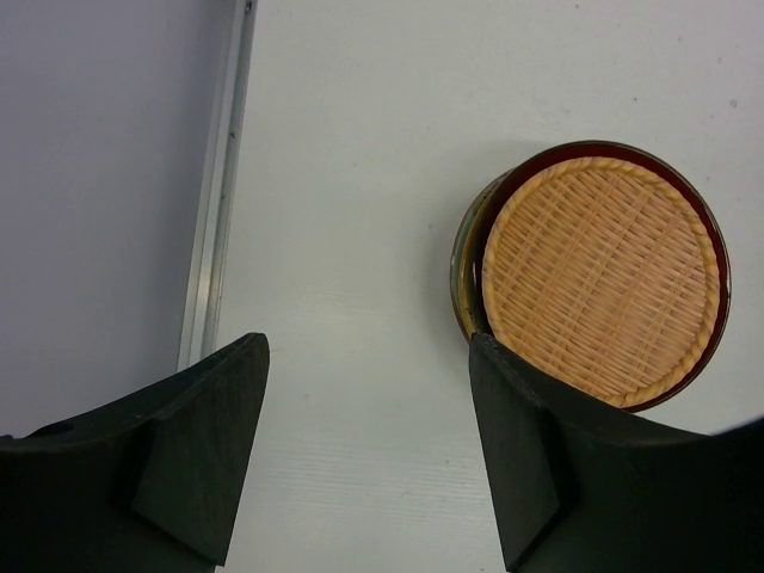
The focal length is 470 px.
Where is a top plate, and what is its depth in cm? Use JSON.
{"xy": [603, 281], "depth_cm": 33.2}
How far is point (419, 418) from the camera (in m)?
0.396
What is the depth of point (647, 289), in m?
0.333
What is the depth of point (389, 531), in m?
0.384
